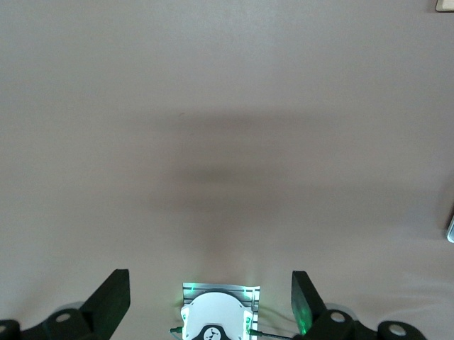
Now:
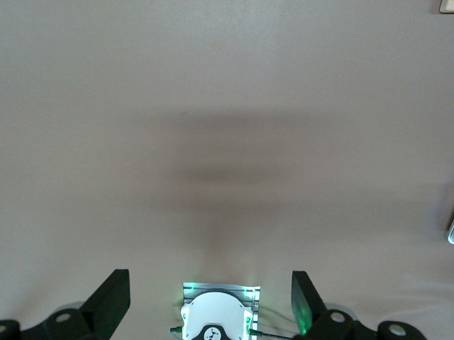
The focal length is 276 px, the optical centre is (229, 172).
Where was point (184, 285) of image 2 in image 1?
[184, 285]
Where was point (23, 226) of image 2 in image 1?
[23, 227]
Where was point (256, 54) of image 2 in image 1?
[253, 54]
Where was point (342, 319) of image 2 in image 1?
on the gripper
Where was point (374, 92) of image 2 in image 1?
[372, 91]
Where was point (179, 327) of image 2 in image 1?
[179, 328]
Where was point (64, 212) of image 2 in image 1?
[63, 213]
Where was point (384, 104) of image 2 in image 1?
[382, 103]
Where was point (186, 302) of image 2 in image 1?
[186, 303]
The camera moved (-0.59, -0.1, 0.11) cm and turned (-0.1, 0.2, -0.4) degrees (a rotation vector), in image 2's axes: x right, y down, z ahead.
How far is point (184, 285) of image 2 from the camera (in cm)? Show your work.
Same point in image 1: (184, 285)
Lens distortion: small
With the camera's turn undone = (184, 285) rotated by (0.1, -0.2, 0.4) degrees = (182, 284)
Shift in x = 182 - 184 = -2 px, too small to triangulate
Depth by eye: about 69.7 cm
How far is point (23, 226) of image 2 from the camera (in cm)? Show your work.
Same point in image 1: (23, 227)
Lens distortion: small
With the camera's turn undone = (23, 227) rotated by (0.1, -0.2, 0.4) degrees = (21, 225)
Shift in x = 21 - 23 = -2 px, too small to triangulate
Depth by eye: about 64.3 cm
